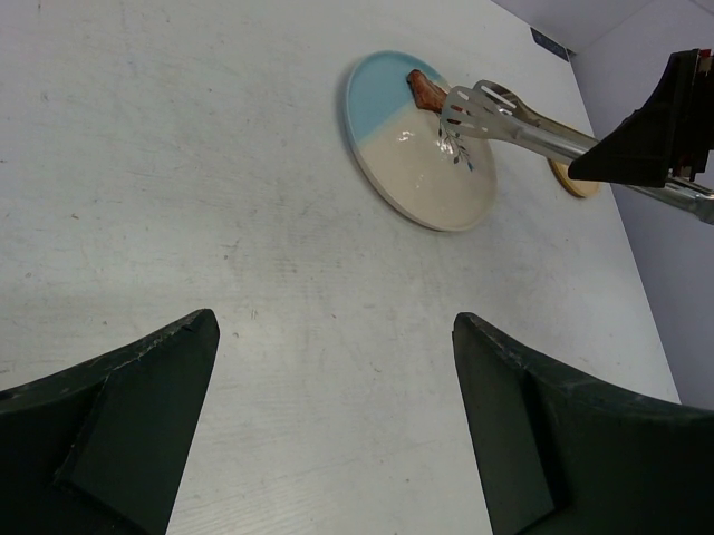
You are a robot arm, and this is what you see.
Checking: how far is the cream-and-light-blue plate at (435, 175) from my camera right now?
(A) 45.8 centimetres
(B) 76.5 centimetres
A
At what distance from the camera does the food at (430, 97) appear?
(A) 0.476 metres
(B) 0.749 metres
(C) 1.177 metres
A
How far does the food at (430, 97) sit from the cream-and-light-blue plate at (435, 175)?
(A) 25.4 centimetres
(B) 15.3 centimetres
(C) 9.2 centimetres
C
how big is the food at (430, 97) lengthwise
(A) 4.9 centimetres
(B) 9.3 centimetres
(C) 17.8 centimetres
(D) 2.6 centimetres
A
